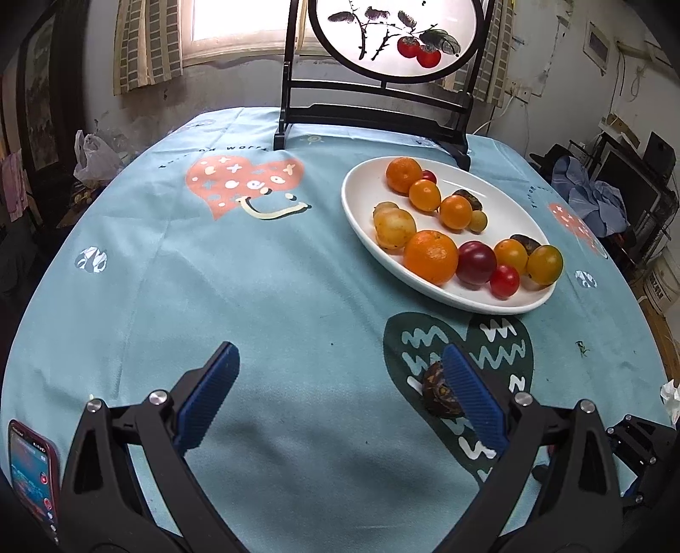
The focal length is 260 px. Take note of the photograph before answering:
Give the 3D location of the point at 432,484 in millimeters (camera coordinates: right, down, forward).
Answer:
(57, 131, 111)

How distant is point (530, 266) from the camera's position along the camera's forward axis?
200 mm

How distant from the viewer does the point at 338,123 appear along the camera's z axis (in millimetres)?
426

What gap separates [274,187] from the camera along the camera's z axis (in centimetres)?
28.9

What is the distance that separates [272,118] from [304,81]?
163 millimetres

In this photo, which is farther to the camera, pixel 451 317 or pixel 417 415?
pixel 451 317

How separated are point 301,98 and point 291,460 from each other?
3.648ft

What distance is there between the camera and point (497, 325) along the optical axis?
198mm

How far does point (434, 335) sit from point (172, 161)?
395 millimetres

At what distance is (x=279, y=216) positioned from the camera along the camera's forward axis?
25.3cm

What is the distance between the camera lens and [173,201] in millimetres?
247

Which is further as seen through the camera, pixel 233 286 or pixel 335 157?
pixel 335 157

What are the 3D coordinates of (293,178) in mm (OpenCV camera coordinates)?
(-58, -114, 310)

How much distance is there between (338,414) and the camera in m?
0.141

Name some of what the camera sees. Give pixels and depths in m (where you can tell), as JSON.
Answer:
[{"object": "white oval plate", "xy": [353, 204]}, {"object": "dark brown wrinkled fruit", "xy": [436, 387], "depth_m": 0.144}, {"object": "black wooden screen stand", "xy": [374, 115], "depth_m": 0.421}, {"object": "phone", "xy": [32, 464]}, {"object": "crumpled tissue", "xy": [672, 396]}]

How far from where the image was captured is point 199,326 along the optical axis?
0.166m

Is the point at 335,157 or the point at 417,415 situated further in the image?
the point at 335,157

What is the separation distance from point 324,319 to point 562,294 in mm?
284
